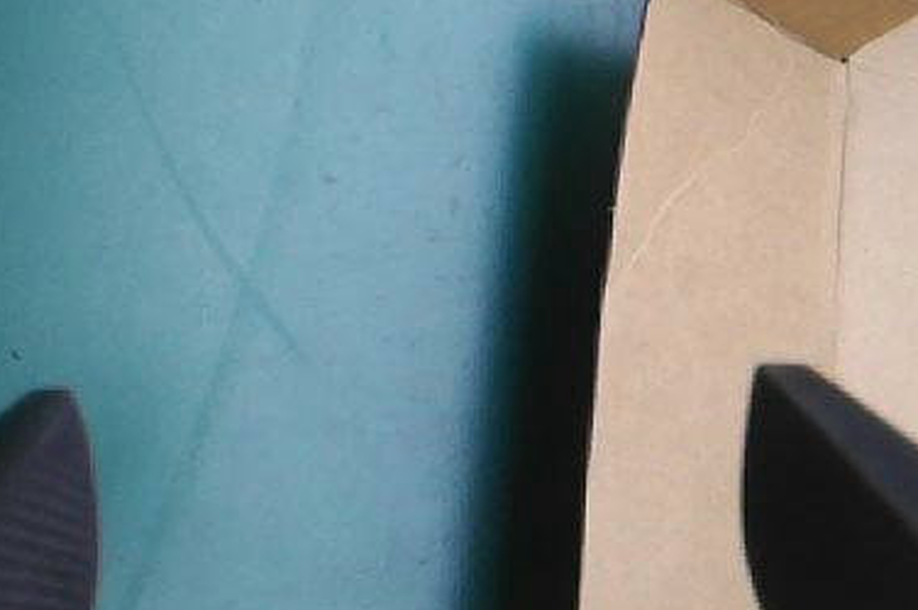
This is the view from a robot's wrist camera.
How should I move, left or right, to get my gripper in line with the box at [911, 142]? right
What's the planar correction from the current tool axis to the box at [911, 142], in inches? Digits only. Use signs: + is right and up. 6.2, -2.3
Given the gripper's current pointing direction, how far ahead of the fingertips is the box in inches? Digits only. 9.8
